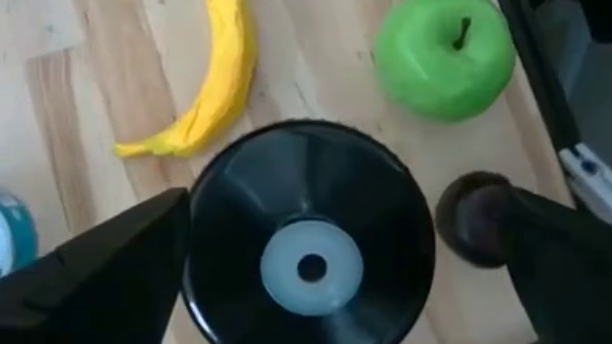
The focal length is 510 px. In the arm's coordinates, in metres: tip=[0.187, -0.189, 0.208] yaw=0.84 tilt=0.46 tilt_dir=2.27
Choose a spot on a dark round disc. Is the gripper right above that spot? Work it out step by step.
Dark round disc: at (309, 269)
Spot straight below the gripper: (342, 203)
Error right in the picture ≈ -0.009 m
Error up in the picture ≈ -0.014 m
Picture right, in the arm's axes = (cos(yaw), sin(yaw)) = (cos(0.84), sin(0.84)) = (0.667, 0.745)
Picture up, in the arm's axes = (-sin(yaw), cos(yaw)) = (-0.745, 0.667)
Move = error right × picture right + error up × picture up = -0.009 × (0.667, 0.745) + (-0.014) × (-0.745, 0.667) = (0.004, -0.016) m
Target = tip + move = (0.187, -0.189) + (0.004, -0.016) = (0.191, -0.205) m
Distance to move = √(0.004² + (-0.016)²) = 0.016 m
Lined up (within 0.02 m)? 0.016 < 0.02, so yes
